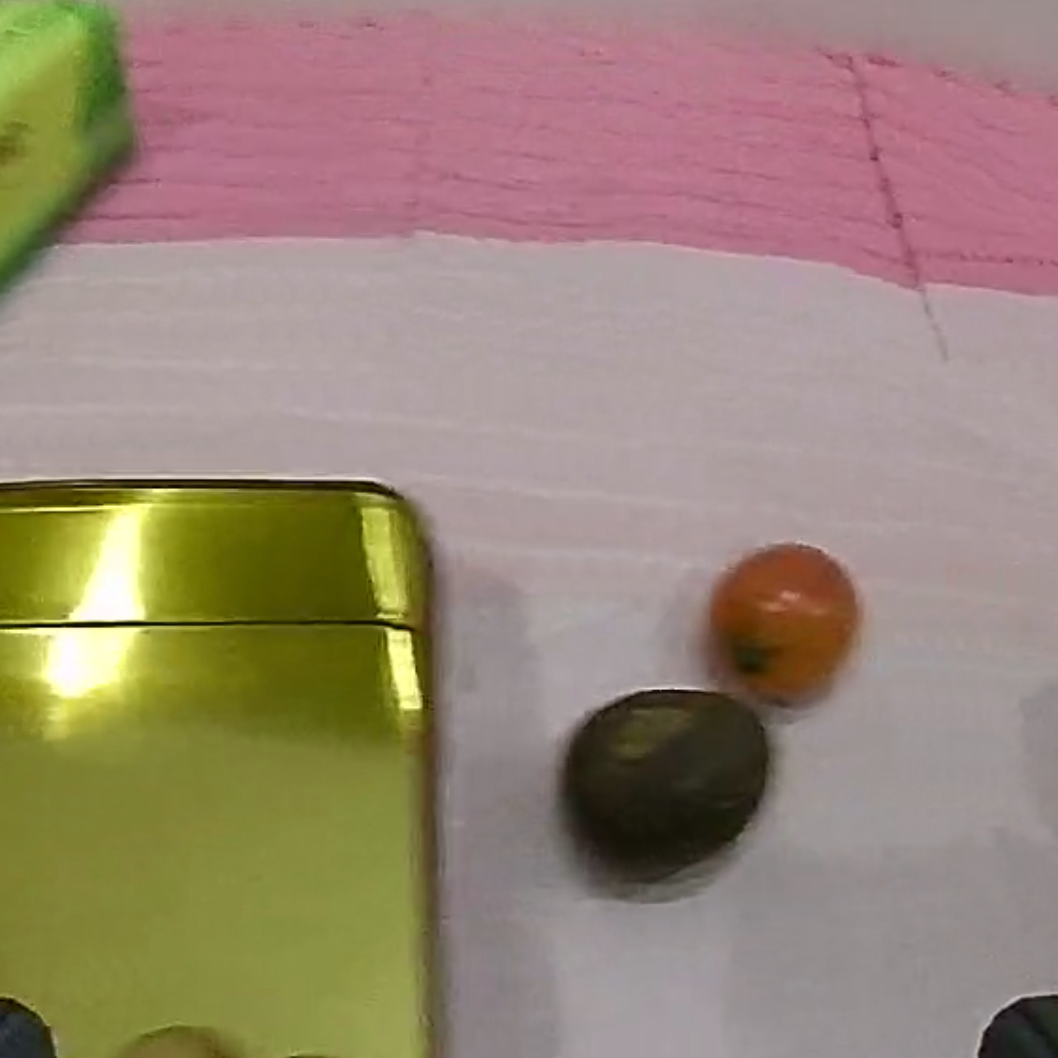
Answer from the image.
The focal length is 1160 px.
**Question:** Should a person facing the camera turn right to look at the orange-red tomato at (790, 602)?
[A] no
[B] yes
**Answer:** A

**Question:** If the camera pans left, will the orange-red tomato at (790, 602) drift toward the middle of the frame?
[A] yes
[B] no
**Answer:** B

